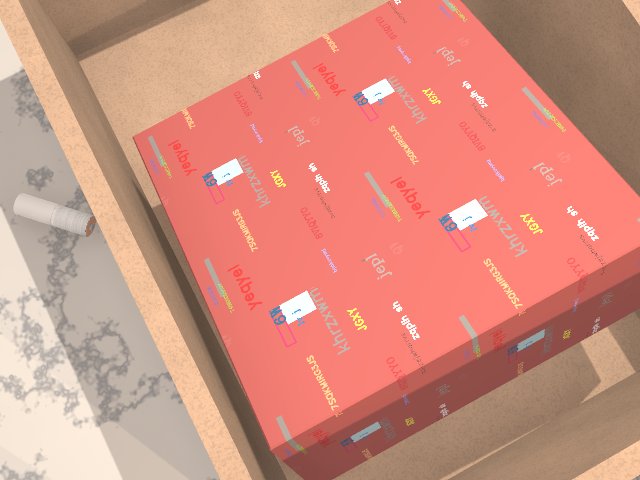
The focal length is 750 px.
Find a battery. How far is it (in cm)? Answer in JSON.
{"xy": [54, 214], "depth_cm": 47.4}
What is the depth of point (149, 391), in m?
0.46
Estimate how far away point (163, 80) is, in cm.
50.8
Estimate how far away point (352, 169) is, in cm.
36.9
